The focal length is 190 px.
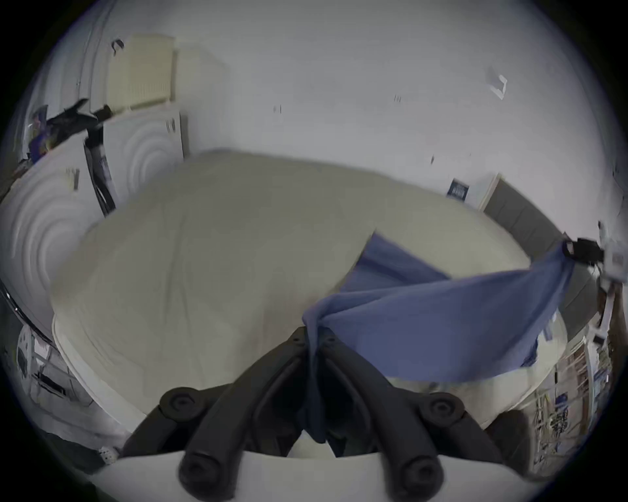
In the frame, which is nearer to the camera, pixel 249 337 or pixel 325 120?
pixel 249 337

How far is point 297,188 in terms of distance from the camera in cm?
64.2

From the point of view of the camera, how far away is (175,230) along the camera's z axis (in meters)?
0.378

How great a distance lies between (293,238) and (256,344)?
247 millimetres

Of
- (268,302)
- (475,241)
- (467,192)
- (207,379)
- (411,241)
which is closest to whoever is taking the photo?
(207,379)

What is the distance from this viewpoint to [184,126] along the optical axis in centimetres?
85.0

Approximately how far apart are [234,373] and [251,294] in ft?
0.438

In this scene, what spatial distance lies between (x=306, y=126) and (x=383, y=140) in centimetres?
44.3

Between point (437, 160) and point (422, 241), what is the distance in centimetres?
82.2

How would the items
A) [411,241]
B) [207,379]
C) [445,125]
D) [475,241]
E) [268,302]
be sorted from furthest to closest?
[445,125] → [475,241] → [411,241] → [268,302] → [207,379]

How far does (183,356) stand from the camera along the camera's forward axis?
0.199 metres

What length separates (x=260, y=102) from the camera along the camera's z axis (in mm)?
798

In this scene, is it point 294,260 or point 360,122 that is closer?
point 294,260

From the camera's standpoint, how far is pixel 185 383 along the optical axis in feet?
0.566

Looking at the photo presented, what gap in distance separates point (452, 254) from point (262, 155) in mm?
1055

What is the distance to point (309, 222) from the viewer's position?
0.480 metres

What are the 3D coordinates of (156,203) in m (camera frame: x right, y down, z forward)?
(-0.520, -0.161, 0.455)

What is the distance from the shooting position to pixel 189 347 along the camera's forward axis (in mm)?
212

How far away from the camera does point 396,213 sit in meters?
0.621

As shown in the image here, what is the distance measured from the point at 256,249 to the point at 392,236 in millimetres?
364

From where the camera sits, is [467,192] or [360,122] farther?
[467,192]

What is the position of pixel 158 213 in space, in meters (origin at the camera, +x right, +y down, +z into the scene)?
(-0.464, -0.115, 0.417)

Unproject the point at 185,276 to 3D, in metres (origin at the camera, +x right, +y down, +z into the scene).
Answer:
(-0.245, 0.048, 0.298)
